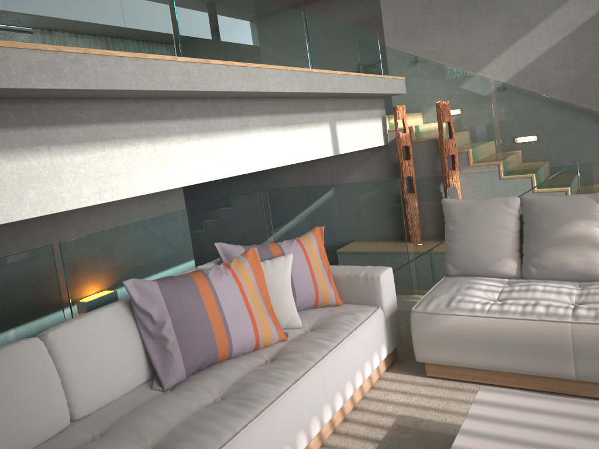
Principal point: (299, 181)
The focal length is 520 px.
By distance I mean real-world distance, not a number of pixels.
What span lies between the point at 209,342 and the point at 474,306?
138cm

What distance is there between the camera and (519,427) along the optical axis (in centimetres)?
189

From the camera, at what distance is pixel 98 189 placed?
2.82 metres

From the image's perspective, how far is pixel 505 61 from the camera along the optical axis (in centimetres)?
686

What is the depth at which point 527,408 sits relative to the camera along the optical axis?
2004mm

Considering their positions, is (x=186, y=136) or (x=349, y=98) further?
(x=349, y=98)

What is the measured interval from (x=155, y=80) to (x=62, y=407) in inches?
65.2

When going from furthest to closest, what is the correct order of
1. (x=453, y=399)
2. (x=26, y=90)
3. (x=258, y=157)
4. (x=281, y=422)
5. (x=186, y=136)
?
(x=258, y=157)
(x=186, y=136)
(x=453, y=399)
(x=26, y=90)
(x=281, y=422)

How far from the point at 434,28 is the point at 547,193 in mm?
4270

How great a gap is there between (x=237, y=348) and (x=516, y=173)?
243cm

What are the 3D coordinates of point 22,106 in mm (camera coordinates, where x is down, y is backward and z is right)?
(-359, -2492, -1335)

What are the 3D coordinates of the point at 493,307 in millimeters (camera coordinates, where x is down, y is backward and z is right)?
(653, -2674, 1003)

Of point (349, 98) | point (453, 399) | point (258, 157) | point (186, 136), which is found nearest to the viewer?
point (453, 399)

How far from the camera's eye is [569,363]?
242 centimetres

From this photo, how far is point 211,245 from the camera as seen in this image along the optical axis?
14.0 ft

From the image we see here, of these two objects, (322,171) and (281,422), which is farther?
(322,171)

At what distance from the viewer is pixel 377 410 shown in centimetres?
260

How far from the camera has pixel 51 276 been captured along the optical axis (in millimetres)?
3089

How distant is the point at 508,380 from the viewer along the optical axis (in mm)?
2624

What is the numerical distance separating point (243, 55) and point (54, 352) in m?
2.47

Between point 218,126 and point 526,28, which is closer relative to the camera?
point 218,126

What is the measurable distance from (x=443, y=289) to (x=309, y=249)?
825mm

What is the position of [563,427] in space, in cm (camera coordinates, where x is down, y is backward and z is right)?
(88, -185, 95)
